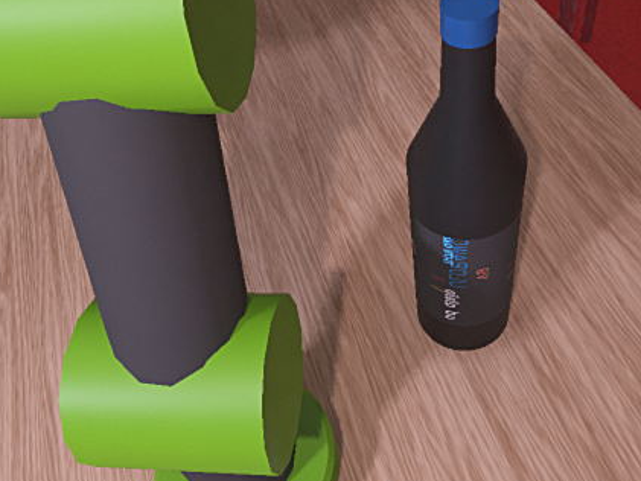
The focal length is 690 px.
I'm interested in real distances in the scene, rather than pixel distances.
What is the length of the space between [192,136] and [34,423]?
0.38 m

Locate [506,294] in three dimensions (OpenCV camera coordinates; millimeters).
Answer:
(138, 40, 511)

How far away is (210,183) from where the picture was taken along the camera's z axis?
31.8cm

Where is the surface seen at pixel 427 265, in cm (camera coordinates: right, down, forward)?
(7.5, 1.7, 48.2)

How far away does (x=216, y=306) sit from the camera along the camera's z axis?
342 millimetres

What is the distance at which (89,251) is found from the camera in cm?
32.3

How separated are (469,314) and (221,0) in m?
0.32

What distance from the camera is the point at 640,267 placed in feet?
1.89

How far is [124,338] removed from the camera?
1.125 ft

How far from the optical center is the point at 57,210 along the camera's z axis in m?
0.71

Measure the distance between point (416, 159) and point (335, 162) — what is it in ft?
0.93

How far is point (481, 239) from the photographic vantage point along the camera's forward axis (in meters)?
0.44

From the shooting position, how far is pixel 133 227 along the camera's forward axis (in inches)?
11.98

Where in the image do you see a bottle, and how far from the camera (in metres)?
(466, 184), 0.401 metres
